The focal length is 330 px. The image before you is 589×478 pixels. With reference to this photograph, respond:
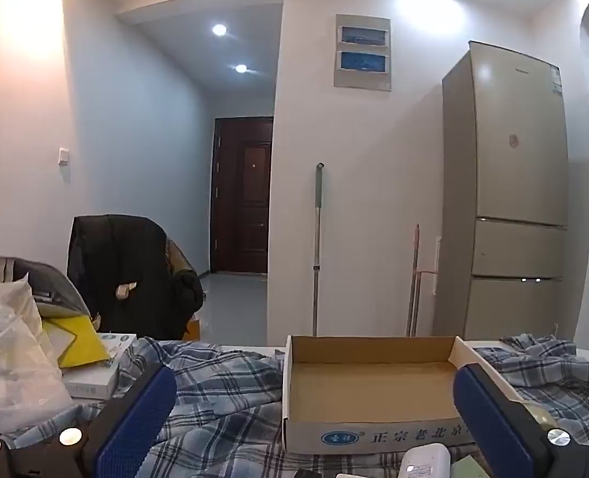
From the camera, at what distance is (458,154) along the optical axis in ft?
4.736

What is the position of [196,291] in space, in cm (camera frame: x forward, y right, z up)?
(146.6, -44.8, -23.1)

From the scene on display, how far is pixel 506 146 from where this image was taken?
1.190 m

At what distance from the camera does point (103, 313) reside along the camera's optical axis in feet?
4.277

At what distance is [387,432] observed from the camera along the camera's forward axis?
23.8 cm

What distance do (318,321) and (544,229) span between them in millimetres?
1269

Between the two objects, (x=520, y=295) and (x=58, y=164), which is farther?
(x=58, y=164)

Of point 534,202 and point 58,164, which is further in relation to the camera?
point 58,164

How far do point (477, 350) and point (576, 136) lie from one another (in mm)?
1715

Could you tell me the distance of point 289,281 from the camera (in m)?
1.813

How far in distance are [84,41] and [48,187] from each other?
38.95 inches

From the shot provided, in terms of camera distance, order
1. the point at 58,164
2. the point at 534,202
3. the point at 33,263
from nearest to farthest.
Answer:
1. the point at 33,263
2. the point at 534,202
3. the point at 58,164

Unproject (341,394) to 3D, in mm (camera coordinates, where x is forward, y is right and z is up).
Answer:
(347, 52, -176)

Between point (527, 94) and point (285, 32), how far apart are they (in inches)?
53.60

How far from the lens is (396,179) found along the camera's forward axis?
5.661 ft

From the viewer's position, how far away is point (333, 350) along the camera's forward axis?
16.56 inches

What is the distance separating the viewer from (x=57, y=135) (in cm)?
153.9

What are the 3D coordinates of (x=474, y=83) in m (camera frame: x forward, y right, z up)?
(1.186, 0.761, 0.699)

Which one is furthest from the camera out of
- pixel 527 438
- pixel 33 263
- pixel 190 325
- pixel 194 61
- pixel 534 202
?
pixel 194 61

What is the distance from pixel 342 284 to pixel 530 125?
1267 mm

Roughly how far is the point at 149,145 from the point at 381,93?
205.7 centimetres

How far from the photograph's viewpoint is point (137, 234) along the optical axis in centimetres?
138.3

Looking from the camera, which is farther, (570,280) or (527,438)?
(570,280)
